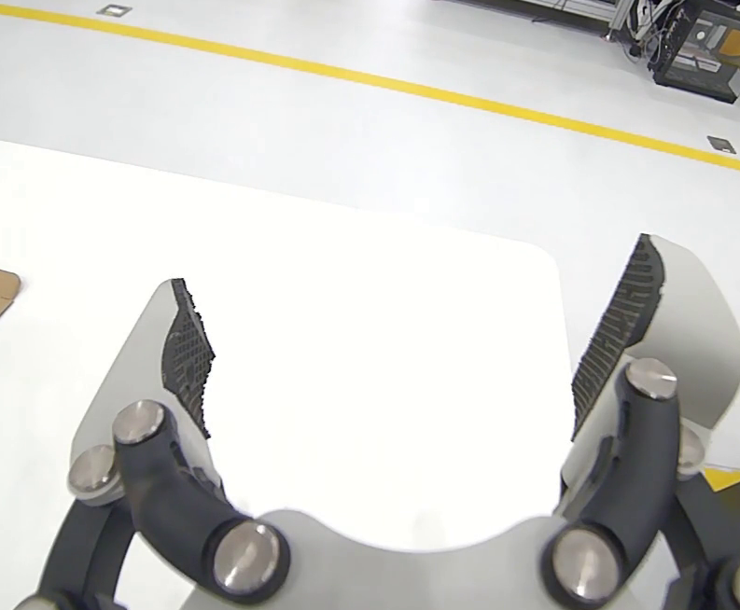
Depth of point (324, 221) from the viewer?
Answer: Looks like 43.2 cm.
closest to cam between point (428, 333) and point (391, 229)?
Answer: Point (428, 333) is closest.
How far into the scene is point (216, 175), counting from the camera?
Answer: Somewhere near 144.8 cm.
Distance of point (683, 148) from the lens?
Answer: Estimated at 175.6 cm.
